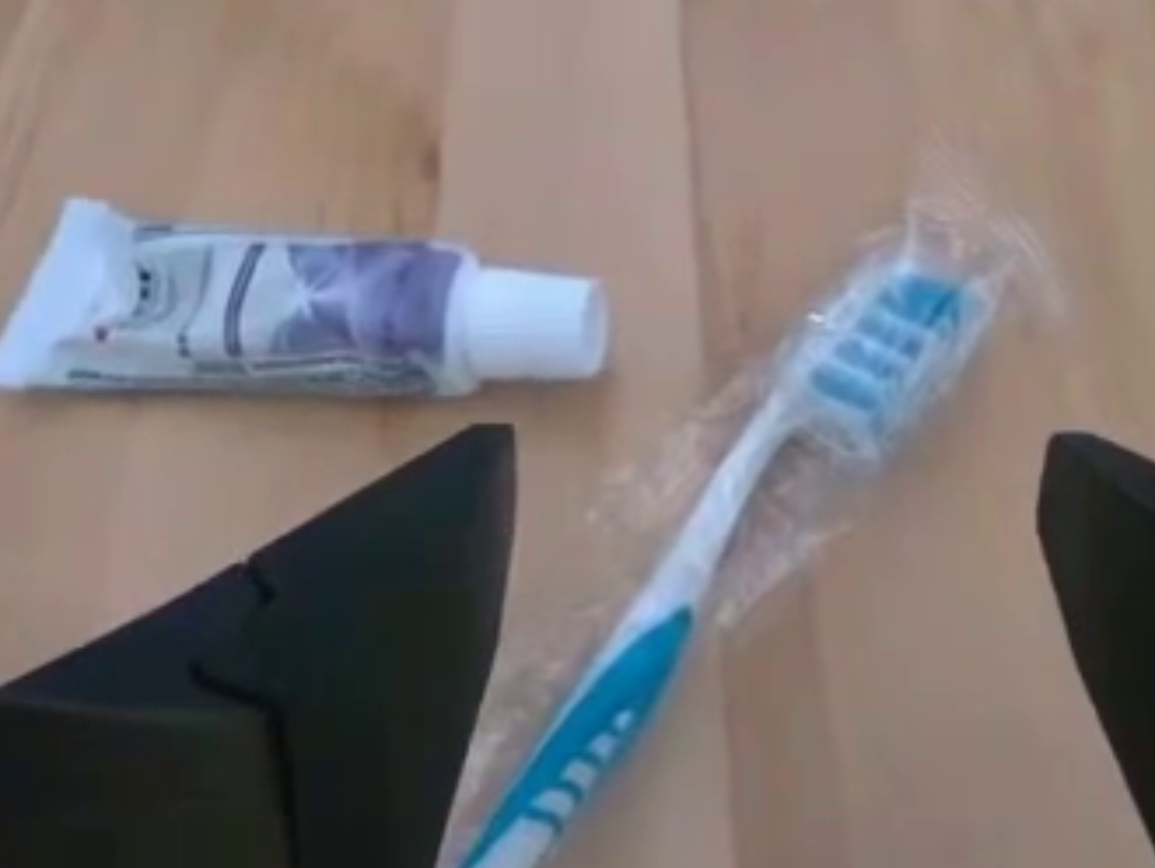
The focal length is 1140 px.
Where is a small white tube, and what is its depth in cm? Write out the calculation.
Position in the image: (285, 306)
Edges: (293, 391), (296, 237)
Apparent size = √((296 − 293)² + (391 − 237)²) = 154 px
Physical size ≈ 2.4 cm
Distance = focal length × physical size ÷ apparent size = 1140 × 2.4 ÷ 154 = 17.8 cm
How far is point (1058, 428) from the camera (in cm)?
17.5
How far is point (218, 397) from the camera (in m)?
0.185
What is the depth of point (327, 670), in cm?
6.3
